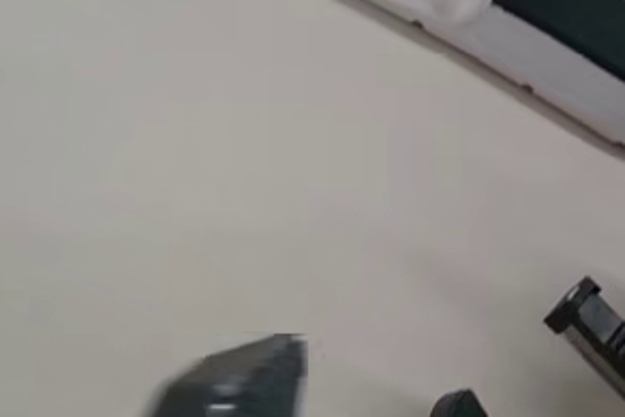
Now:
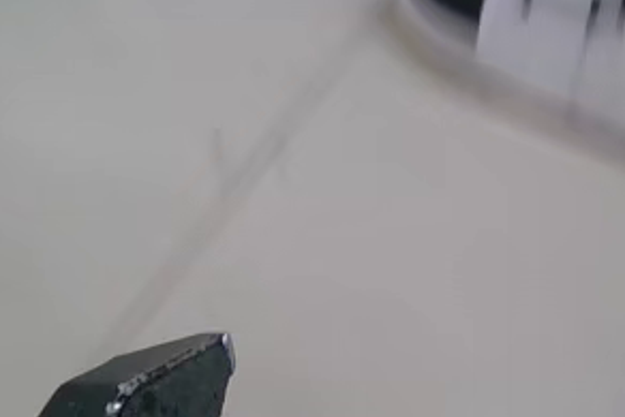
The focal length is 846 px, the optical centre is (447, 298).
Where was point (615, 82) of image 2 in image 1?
out of view
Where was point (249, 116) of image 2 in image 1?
out of view
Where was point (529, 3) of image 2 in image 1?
out of view
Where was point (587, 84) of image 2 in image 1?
out of view
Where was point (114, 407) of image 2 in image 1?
on the gripper
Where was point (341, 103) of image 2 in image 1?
out of view
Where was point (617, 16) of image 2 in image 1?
out of view
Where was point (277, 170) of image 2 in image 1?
out of view
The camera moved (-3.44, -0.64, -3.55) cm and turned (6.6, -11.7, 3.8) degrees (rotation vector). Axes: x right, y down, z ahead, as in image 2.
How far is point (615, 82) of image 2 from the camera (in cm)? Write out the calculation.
In image 1: out of view, so can't triangulate
Depth ~ 34.0 cm
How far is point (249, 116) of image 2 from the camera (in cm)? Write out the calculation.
In image 1: out of view, so can't triangulate
Depth ~ 30.3 cm
